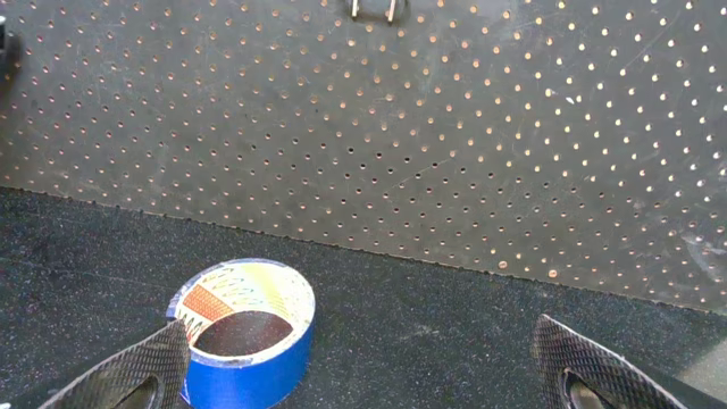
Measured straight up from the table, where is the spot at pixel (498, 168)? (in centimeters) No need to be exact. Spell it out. eleven centimetres
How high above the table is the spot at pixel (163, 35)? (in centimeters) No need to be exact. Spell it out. eighteen centimetres
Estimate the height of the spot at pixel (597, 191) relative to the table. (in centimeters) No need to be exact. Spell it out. eleven centimetres
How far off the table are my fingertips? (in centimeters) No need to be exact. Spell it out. sixteen centimetres
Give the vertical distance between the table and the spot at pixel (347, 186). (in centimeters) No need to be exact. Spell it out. seven centimetres
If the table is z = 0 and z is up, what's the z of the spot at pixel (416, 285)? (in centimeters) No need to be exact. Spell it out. zero centimetres
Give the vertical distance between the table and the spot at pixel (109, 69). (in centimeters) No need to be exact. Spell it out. fourteen centimetres
